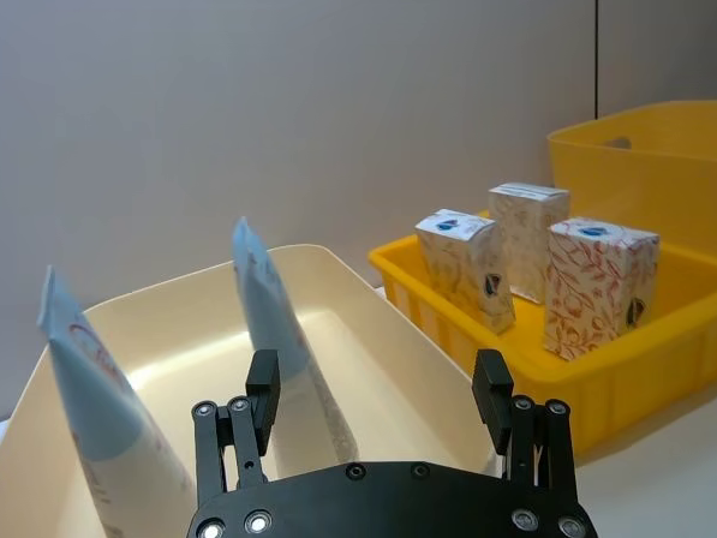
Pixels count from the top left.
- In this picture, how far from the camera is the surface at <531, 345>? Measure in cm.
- Roughly 38.0 centimetres
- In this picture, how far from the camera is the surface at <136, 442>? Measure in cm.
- Roughly 19.5 centimetres
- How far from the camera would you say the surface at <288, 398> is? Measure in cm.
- Roughly 22.3 centimetres
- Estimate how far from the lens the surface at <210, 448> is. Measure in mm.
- Roughly 144 millimetres
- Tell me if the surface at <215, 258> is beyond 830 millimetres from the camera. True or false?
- False
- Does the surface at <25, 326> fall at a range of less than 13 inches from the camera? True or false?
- False
